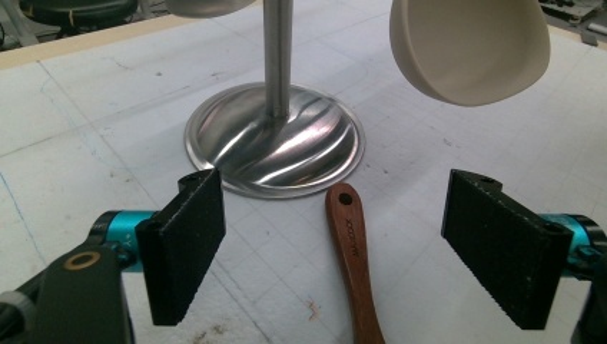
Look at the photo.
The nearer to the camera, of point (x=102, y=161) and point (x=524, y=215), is point (x=524, y=215).
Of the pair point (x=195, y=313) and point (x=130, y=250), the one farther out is point (x=195, y=313).
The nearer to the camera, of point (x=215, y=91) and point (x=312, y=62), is point (x=215, y=91).
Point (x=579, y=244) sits 7.1 cm from the camera.
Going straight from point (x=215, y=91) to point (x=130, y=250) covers 25.1 cm.
